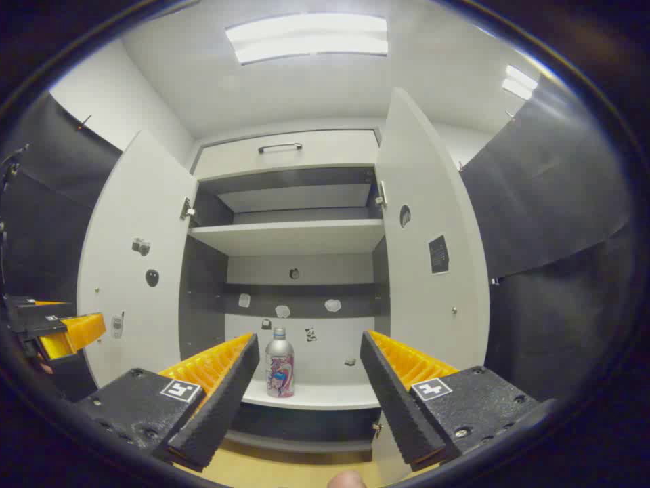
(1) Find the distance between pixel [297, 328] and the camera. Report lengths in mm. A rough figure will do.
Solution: 655 mm
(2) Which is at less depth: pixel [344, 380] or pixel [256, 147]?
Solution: pixel [256, 147]
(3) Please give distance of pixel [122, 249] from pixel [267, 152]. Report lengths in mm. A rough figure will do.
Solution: 427 mm
